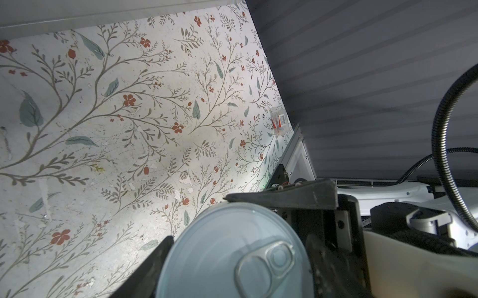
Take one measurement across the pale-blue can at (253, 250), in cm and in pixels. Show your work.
Physical span ≈ 6.5 cm
Endpoints: (170, 250), (305, 250)
Span in pixels = 305 − 170 = 135 px
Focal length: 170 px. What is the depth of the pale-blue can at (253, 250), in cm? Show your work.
Depth = focal length × physical span ÷ span in pixels = 170 × 6.5 ÷ 135 = 8.2 cm
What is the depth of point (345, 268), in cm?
7.0
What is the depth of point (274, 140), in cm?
50.3
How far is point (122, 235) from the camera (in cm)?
21.4
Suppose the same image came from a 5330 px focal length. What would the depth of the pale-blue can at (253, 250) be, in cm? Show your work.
Depth = focal length × physical span ÷ span in pixels = 5330 × 6.5 ÷ 135 = 256.6 cm
